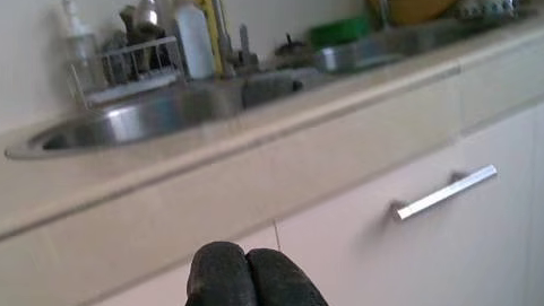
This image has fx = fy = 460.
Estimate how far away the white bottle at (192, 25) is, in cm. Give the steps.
Physical size ≈ 6.0 cm
Opposite edges: (176, 29), (206, 22)
Apparent size = √((206 − 176)² + (29 − 22)²) = 31 px
Depth = focal length × physical size / apparent size = 460 × 6.0 / 31 = 89.0 cm
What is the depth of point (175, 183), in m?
0.345
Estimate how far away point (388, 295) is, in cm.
50.9
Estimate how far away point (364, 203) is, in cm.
45.3
